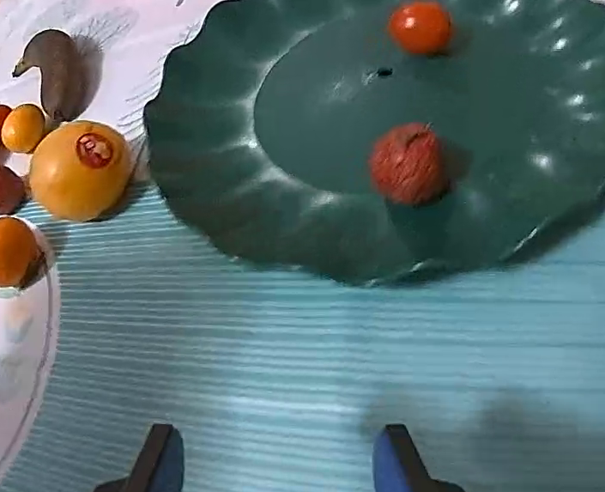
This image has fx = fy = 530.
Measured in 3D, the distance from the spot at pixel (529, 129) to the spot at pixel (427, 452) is 14.0 centimetres.
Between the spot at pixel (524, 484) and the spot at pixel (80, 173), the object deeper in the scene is the spot at pixel (80, 173).
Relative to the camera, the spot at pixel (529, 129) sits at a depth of 20.8 centimetres.
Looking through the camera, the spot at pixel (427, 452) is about 16.1 centimetres away.
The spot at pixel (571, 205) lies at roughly 16.3 centimetres from the camera.
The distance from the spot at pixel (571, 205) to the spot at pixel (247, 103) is 17.2 centimetres.
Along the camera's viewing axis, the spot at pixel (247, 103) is 27.1 centimetres out.
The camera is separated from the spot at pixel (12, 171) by 29.7 centimetres.
